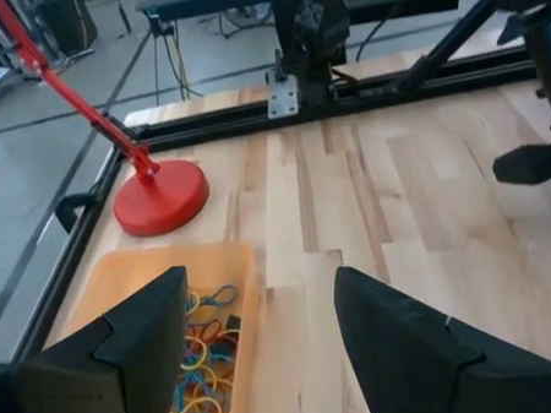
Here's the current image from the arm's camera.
<question>my fingertips and the orange bin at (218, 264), less than 60 cm apart?</question>
<answer>yes</answer>
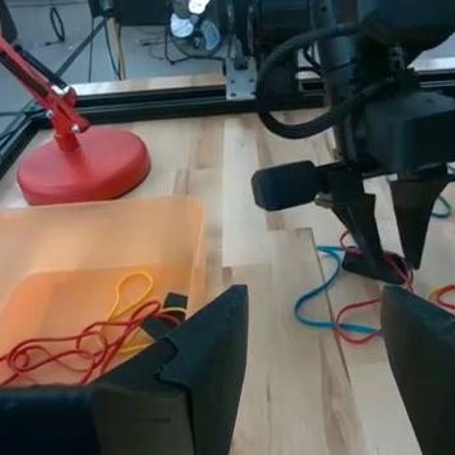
<question>my fingertips and the orange bin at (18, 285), less than 80 cm apart?</question>
<answer>yes</answer>
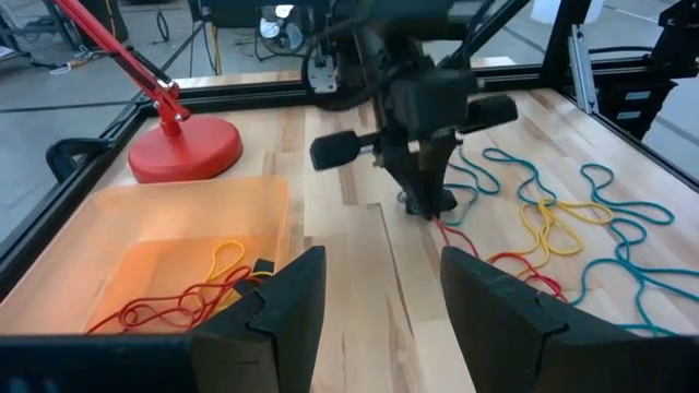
<question>my fingertips and the orange bin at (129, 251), less than 14 cm apart?</question>
<answer>no</answer>
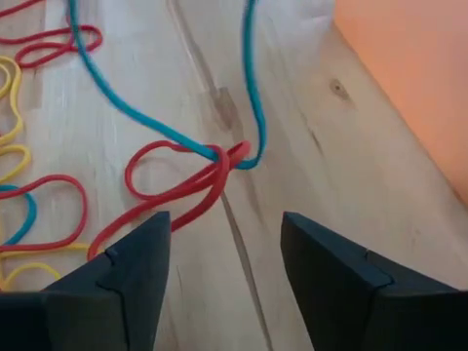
<question>my fingertips and the orange bin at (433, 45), less than 7.6 cm apart?</question>
<answer>no</answer>
